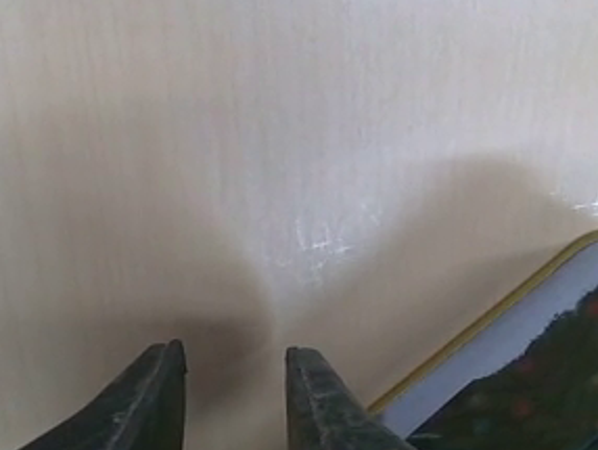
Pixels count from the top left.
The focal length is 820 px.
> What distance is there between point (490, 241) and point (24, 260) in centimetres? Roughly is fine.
about 9 centimetres
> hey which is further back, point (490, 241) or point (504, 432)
point (490, 241)
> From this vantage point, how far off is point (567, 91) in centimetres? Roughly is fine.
about 16 centimetres
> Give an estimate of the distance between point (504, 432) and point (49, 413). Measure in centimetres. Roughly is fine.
about 8 centimetres
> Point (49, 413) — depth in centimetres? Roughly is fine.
about 15 centimetres
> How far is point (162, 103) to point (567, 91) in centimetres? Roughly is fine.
about 8 centimetres
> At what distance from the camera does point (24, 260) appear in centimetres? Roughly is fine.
about 14 centimetres
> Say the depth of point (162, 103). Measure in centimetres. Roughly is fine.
about 14 centimetres
